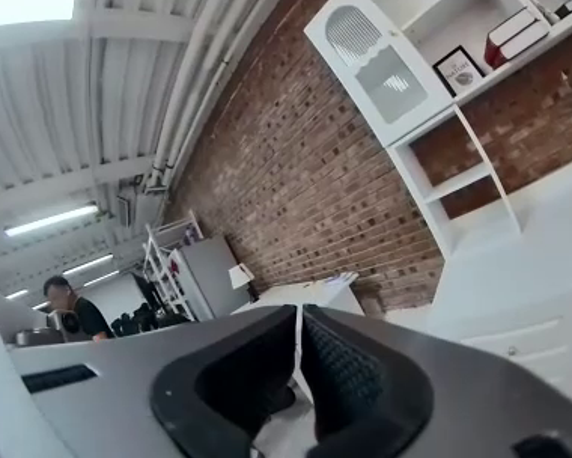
<question>Which of these two is further from the camera: pixel x=365, y=177, pixel x=170, y=169? Use a full sentence.</question>
<answer>Between pixel x=365, y=177 and pixel x=170, y=169, the object deeper in the scene is pixel x=170, y=169.</answer>
<question>Roughly how far is pixel x=349, y=97 from pixel x=176, y=103 in the actual scene? Give it in meters. Roughly is fine. Tell me briefly.</question>
<answer>Straight-line distance, pixel x=349, y=97 to pixel x=176, y=103: 1.5m.</answer>
<question>Distance of pixel x=176, y=103 from the lens? Give it in meters. Roughly is fine. Use a full sentence.</question>
<answer>The depth of pixel x=176, y=103 is 1.7m.</answer>
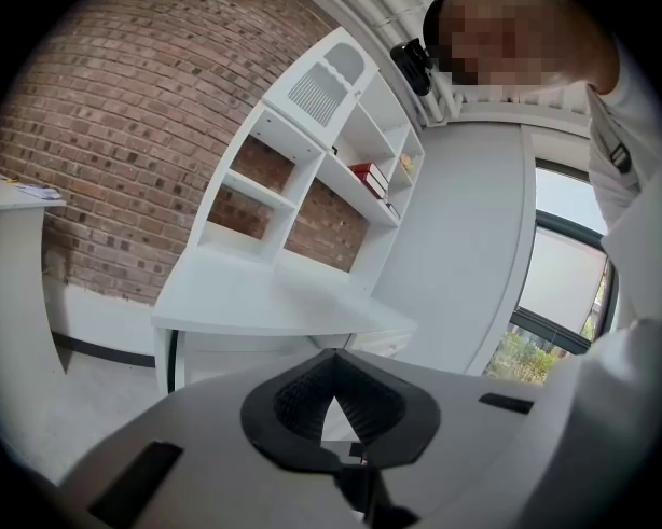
<question>Which of these two is further from the camera: pixel x=220, y=150, pixel x=378, y=220? Use a full sentence.</question>
<answer>Between pixel x=220, y=150 and pixel x=378, y=220, the object deeper in the scene is pixel x=378, y=220.</answer>
<question>Roughly how far is pixel x=469, y=276 from pixel x=355, y=214 in the actual scene? Give it in meters. Roughly is fine. Tell me briefly.</question>
<answer>Straight-line distance, pixel x=469, y=276 to pixel x=355, y=214: 0.9m.</answer>
<question>Distance of pixel x=364, y=289 from the lens? Give it in meters. Roughly is fine. Use a full sentence.</question>
<answer>The depth of pixel x=364, y=289 is 1.1m.</answer>
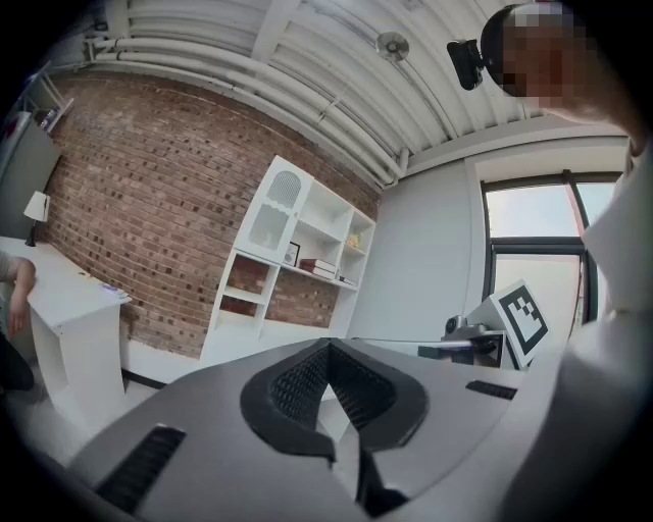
<question>Which of these two is further from the camera: pixel x=295, y=242, pixel x=374, y=257? Use a full sentence.</question>
<answer>Between pixel x=295, y=242 and pixel x=374, y=257, the object deeper in the scene is pixel x=374, y=257.</answer>
<question>Roughly how far is pixel x=259, y=349 from pixel x=374, y=257 in the actual scene? Give it in meters. Roughly is fine. Tell me briefly.</question>
<answer>Straight-line distance, pixel x=259, y=349 to pixel x=374, y=257: 1.4m.</answer>
<question>Distance of pixel x=387, y=224 from the lens? Give it in meters. Roughly is fine. Use a full sentence.</question>
<answer>The depth of pixel x=387, y=224 is 1.7m.</answer>
